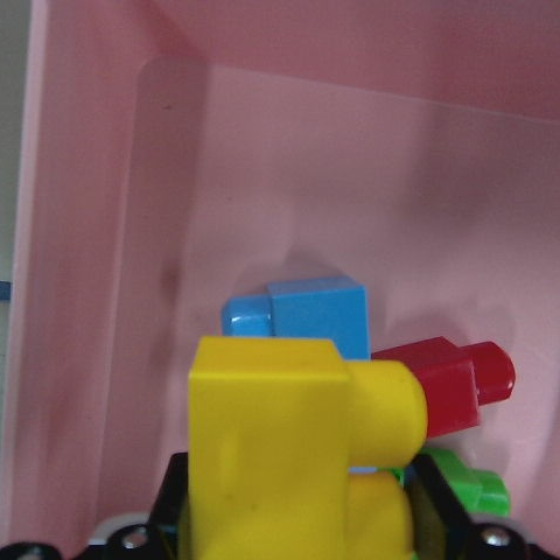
Aligning the claw with the blue block at (x=317, y=308) in the gripper frame takes 0.008 metres right and 0.040 metres up.
Looking down the gripper's axis, the fingertips are behind the blue block at (x=317, y=308) by 0.063 metres.
